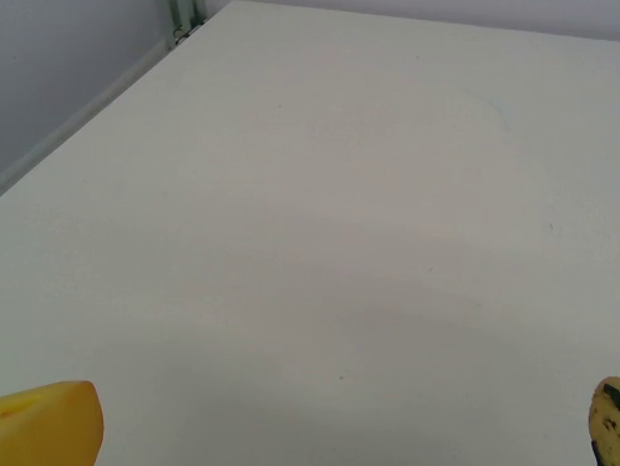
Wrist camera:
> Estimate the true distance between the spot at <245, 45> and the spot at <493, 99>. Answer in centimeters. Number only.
19.5
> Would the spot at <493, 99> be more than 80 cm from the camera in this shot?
No.
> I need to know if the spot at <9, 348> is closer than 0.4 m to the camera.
Yes.
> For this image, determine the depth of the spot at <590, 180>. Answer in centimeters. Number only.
25.2
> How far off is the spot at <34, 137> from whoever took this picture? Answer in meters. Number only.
0.376
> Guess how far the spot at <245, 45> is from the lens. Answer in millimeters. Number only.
385
